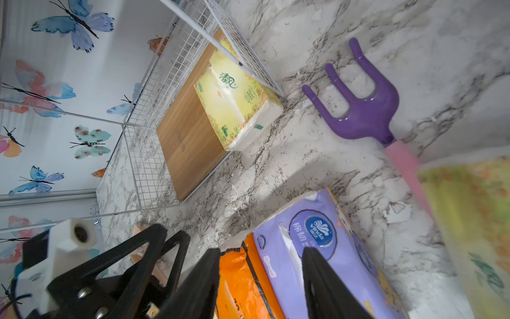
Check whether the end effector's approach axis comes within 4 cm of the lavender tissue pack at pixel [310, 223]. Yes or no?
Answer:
no
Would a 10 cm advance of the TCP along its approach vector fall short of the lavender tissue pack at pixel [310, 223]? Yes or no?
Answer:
no
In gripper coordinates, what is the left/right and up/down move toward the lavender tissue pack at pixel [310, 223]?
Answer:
5.1 cm to the right, then 4.0 cm down
